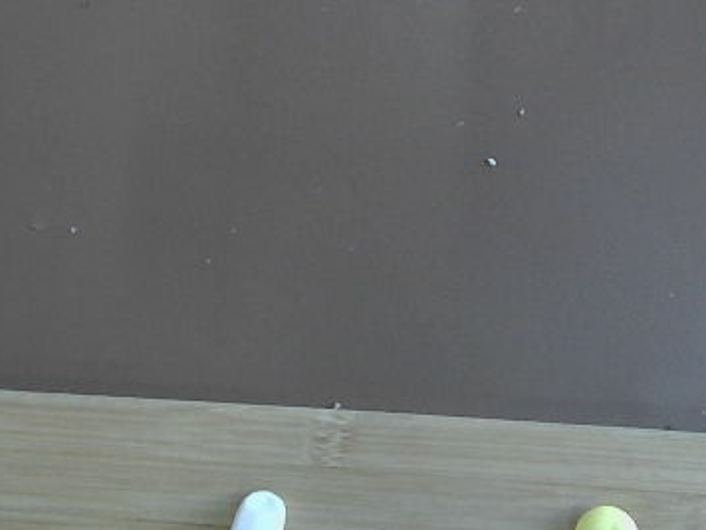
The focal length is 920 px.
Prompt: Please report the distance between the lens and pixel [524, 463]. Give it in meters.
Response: 0.32 m.

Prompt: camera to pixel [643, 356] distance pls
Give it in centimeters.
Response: 34 cm.

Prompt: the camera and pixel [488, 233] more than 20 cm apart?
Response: Yes.

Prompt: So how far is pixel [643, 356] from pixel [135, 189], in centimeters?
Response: 20 cm.

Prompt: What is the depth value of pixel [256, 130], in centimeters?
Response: 36 cm.

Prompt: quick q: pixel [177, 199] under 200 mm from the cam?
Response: No.

